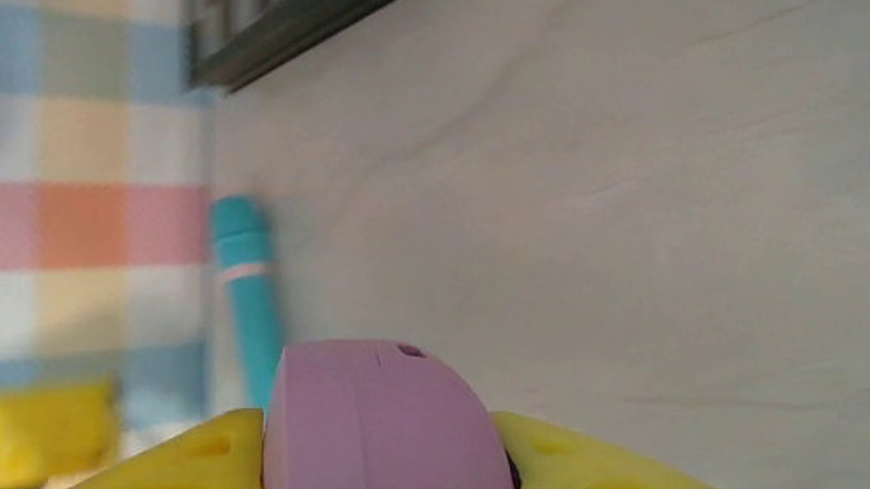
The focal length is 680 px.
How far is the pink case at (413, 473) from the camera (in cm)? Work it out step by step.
True size ≈ 2.7 cm
Edge pixels: (264, 473), (510, 473)
Size in the image = 510 − 264 = 246 px
Depth = focal length × true size / size in the image = 680 × 2.7 / 246 = 7.5 cm
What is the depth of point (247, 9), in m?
0.49
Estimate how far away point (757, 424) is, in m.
0.21
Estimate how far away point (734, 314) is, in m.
0.22
